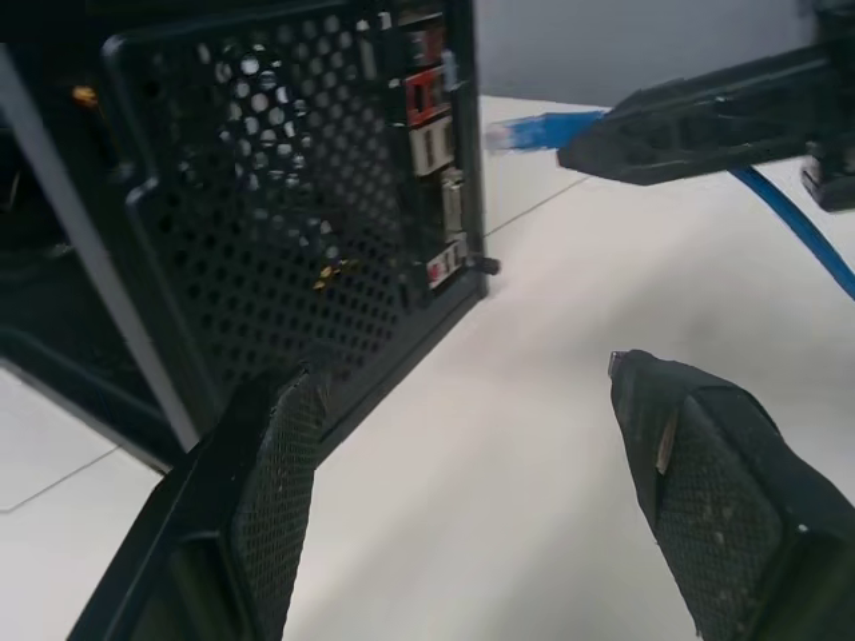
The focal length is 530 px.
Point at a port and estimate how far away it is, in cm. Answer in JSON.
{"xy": [432, 140], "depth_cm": 22.9}
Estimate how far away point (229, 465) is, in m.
0.067
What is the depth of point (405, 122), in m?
0.208
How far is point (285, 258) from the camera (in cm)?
17.5
